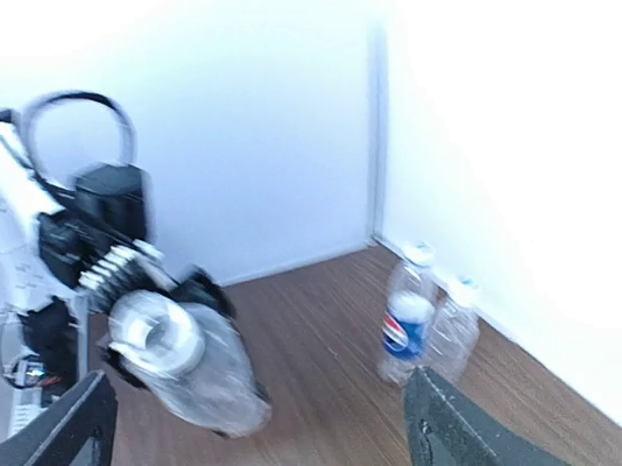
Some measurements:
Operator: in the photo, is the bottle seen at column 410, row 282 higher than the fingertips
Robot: Yes.
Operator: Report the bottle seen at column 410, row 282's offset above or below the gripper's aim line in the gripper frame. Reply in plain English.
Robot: It's 21.7 centimetres down in the gripper's frame.
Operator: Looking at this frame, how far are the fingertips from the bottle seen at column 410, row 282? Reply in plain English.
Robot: About 43.3 centimetres straight-line.
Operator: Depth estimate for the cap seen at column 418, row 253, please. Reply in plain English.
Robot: Roughly 45.5 centimetres.
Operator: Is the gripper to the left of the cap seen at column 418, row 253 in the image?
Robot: yes
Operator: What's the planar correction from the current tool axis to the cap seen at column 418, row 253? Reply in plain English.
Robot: Move 19.9 centimetres right and 17.3 centimetres down.
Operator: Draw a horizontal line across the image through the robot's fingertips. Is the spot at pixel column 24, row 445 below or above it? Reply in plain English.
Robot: In the image, the spot at pixel column 24, row 445 is below the robot's fingertips.
